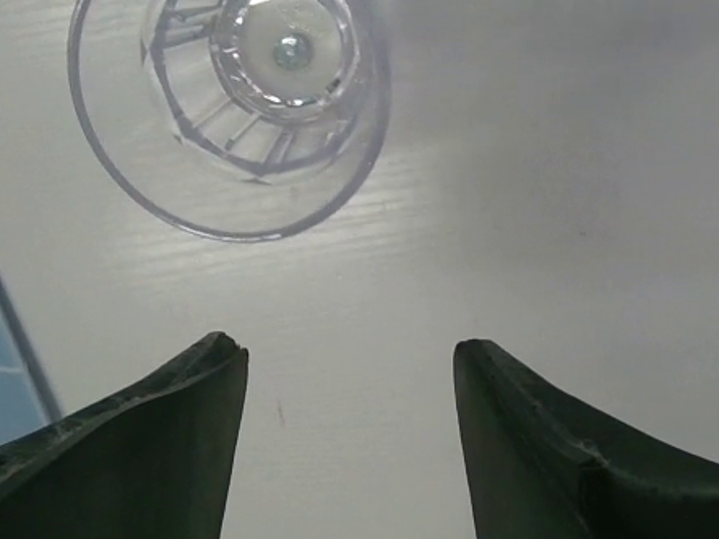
Query: What's the camera's distance to the spot at [351, 59] (centimetres)?
Result: 24.3cm
Query: Any idea how far the spot at [254, 476] is from the spot at [551, 224] (centimetres)?
Result: 20.4cm
Query: Seen from the camera, which is farther off, the spot at [551, 224] or the spot at [254, 476]?
Result: the spot at [254, 476]
Query: The spot at [10, 47] or the spot at [228, 361]: which one is farther away from the camera?
Result: the spot at [10, 47]
Query: What distance is the spot at [408, 323] from the camera at (centimetres)?
Result: 29.3cm
Query: How far are the spot at [351, 59] and the spot at [408, 323] from each other (centimetres)?
Result: 11.9cm
Query: Estimate the camera's range to the spot at [542, 241]. I need it in centimetres.
Result: 27.0cm
